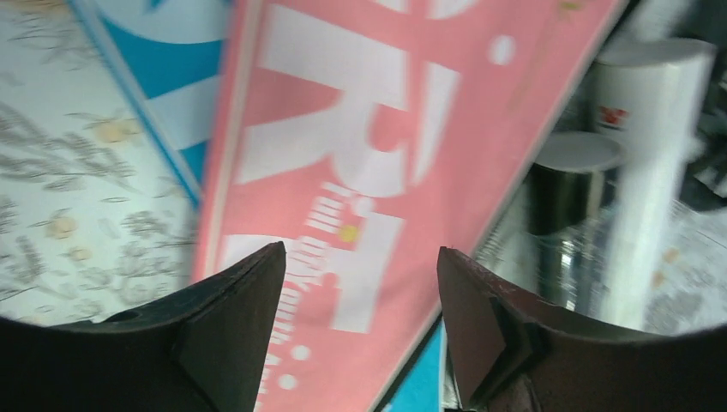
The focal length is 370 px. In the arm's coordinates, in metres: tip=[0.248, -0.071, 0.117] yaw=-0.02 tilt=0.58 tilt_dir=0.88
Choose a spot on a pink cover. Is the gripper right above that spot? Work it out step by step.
Pink cover: pixel (392, 96)
Going straight down, the gripper lands at: (317, 198)
Error right in the image ~ 0.041 m
Error up in the image ~ 0.053 m
Image right, in the arm's axes = (cos(yaw), sin(yaw)) = (cos(-0.02), sin(-0.02)) = (1.000, -0.020)
Image up, in the arm's axes = (-sin(yaw), cos(yaw)) = (0.020, 1.000)
Move = error right * image right + error up * image up = 0.041 * (1.000, -0.020) + 0.053 * (0.020, 1.000) = (0.042, 0.052) m
Goal = tip + move = (0.248, -0.071) + (0.042, 0.052) = (0.290, -0.019) m
Length of the move = sqrt(0.042**2 + 0.052**2) = 0.067 m
Lined up (within 0.02 m)? 0.067 >= 0.02, so no
